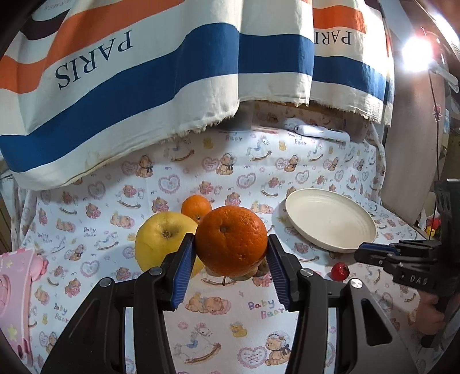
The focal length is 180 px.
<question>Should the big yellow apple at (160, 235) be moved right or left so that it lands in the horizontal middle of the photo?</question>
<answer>right</answer>
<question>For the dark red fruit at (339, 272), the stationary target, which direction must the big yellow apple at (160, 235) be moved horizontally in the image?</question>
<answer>right</answer>
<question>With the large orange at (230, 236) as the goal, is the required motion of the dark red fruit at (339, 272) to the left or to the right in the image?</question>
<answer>left</answer>
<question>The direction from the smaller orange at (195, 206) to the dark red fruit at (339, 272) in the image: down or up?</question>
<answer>down</answer>
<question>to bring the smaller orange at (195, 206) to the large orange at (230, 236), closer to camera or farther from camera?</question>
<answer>closer</answer>
